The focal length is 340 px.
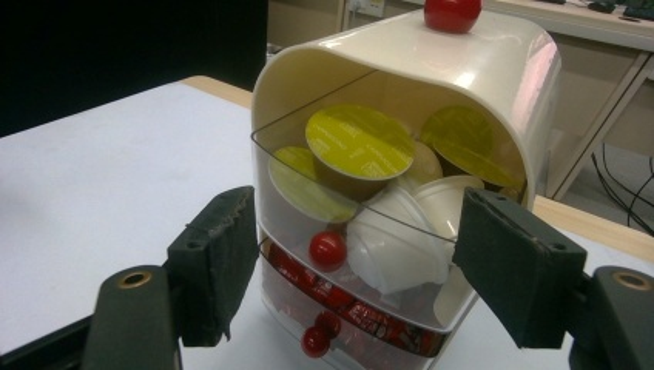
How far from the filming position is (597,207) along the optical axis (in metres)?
1.538

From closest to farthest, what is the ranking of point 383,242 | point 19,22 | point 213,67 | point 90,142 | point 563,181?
point 383,242, point 90,142, point 19,22, point 213,67, point 563,181

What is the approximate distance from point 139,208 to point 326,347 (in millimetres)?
252

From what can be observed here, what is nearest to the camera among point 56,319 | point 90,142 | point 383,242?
point 383,242

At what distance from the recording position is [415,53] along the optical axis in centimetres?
12.5

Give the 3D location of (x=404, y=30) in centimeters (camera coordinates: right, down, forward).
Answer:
(3.6, -7.1, 15.3)

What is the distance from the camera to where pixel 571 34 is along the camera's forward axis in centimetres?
119.6

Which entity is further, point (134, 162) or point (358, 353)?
point (134, 162)

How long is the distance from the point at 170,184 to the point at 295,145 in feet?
0.822

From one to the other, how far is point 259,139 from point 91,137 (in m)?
0.383

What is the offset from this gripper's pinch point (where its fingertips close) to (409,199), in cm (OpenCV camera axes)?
(2.9, 0.0, 4.1)

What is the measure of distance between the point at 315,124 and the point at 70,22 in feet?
2.333

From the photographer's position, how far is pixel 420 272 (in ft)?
0.474

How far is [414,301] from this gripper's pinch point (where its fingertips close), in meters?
0.069

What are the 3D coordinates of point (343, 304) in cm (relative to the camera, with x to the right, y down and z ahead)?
(0.9, 6.3, 17.5)

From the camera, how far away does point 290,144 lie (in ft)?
0.589

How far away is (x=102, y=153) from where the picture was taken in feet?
1.335

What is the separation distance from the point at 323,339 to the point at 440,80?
155 mm

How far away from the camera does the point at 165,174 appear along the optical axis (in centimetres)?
38.7

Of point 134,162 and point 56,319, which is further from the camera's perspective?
point 134,162

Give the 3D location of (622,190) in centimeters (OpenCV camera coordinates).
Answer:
(148.7, 2.8, 167.2)

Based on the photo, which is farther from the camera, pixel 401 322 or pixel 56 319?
pixel 56 319

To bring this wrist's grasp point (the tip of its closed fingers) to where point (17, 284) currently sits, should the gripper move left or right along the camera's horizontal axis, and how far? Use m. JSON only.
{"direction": "left", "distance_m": 0.255}

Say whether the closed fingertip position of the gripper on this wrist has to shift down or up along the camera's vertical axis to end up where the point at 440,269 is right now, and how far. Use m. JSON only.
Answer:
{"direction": "down", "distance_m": 0.029}

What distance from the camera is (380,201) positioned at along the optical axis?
0.156 m

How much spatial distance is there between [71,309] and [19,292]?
1.87 inches

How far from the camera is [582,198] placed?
1583 mm
